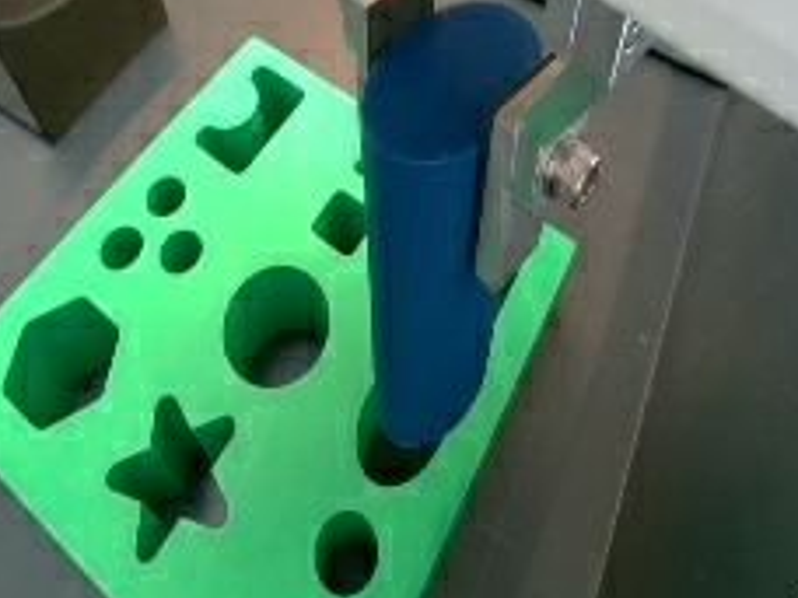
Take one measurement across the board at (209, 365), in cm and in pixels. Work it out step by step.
True span ≈ 23.1 cm
Opposite edges: (45, 259), (453, 523)
Span in the image = sqrt((453 - 45)^2 + (523 - 259)^2) = 486 px
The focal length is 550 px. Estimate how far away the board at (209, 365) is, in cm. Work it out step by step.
Distance from the camera = focal length * true span / span in the image = 550 * 23.1 / 486 = 26.1 cm
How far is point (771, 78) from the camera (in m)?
0.064
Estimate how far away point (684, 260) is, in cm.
35.3
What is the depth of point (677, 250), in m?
0.358
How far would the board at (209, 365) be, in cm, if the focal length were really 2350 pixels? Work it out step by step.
Distance from the camera = focal length * true span / span in the image = 2350 * 23.1 / 486 = 111.7 cm
